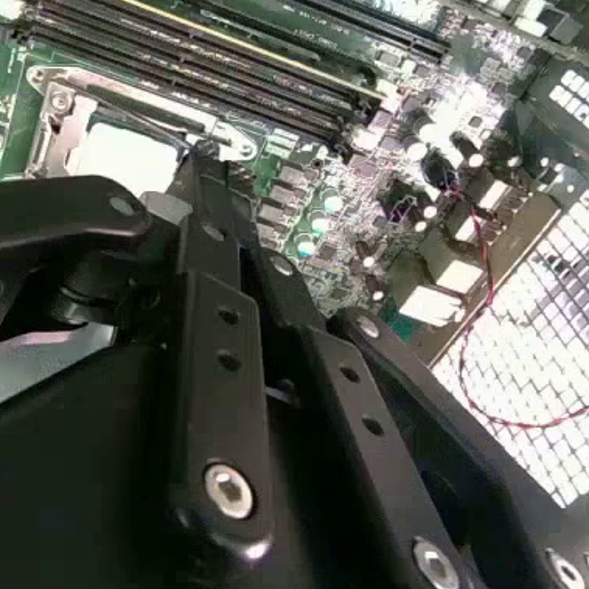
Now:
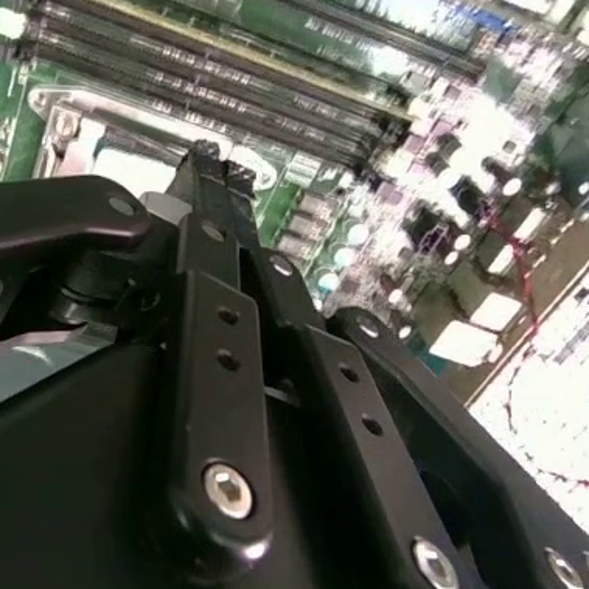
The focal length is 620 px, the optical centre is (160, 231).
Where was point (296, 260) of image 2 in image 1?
[277, 227]
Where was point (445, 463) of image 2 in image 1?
on the gripper
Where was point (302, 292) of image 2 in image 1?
on the gripper
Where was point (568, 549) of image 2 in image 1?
on the gripper
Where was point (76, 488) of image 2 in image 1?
on the gripper
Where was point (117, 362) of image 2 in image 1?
on the gripper
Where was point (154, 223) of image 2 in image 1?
on the gripper
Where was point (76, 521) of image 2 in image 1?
on the gripper
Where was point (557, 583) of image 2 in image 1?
on the gripper
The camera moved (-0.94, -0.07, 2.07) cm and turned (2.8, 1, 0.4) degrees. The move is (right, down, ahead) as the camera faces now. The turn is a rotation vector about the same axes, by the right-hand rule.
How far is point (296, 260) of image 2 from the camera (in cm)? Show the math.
In image 1: (277, 227)
Lens distortion: small
Corrected for the turn = (277, 227) rotated by (-2.8, -1, -0.4) degrees = (266, 257)
Shift in x = 266 − 296 = -30 px
Pixels from centre = 266 − 160 = 106 px
Depth = (focal length × move right − pixels from centre × move ahead) ÷ shift = (620 × (-0.94) − 106 × 2.07) ÷ (-30) = (-582.8 − 219.42) ÷ (-30) = -802.22 ÷ (-30) = 26.7 cm
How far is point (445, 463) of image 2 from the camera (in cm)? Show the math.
In image 1: it moves with the camera, so can't triangulate
Depth by eye ≈ 9.5 cm
